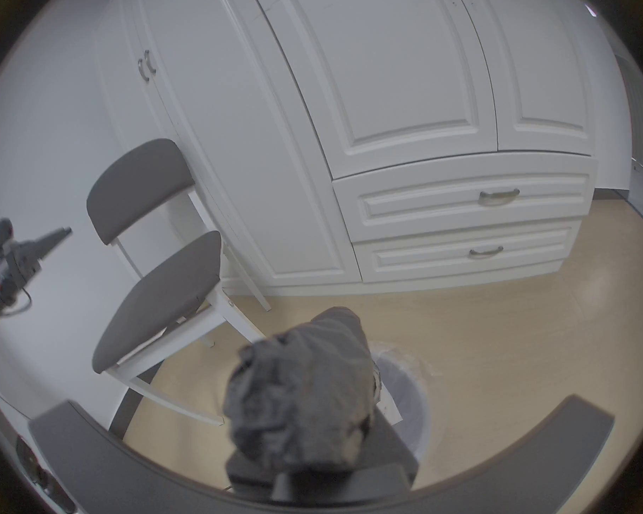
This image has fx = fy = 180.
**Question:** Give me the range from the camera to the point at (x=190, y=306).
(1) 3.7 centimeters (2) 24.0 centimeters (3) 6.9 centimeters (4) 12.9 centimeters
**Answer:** 2

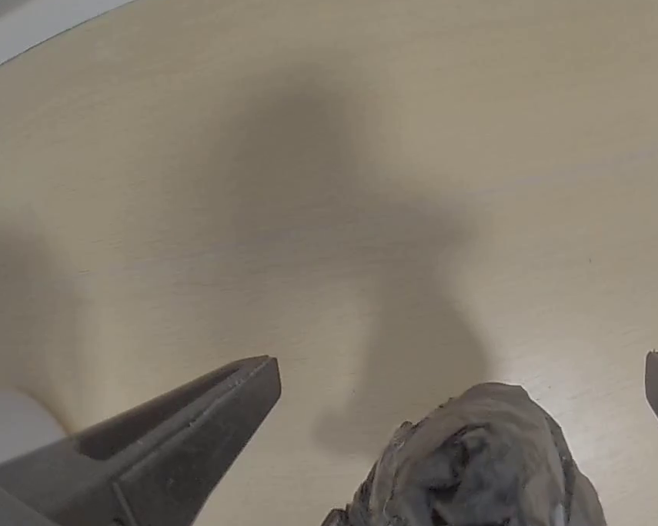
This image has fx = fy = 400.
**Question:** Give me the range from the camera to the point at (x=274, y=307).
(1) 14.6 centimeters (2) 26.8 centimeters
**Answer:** 2

